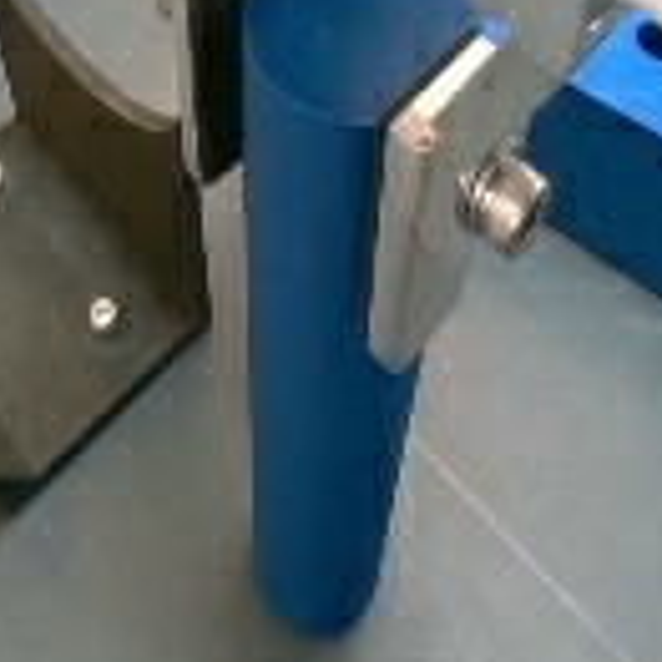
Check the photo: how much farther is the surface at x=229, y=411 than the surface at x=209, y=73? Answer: About 13.4 cm further away.
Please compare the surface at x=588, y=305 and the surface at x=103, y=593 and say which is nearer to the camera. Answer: the surface at x=103, y=593
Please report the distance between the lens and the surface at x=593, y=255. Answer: About 31.5 cm from the camera.
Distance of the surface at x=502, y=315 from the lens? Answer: 29.9 cm, roughly.
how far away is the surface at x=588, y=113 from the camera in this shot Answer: It's roughly 28.6 cm from the lens.
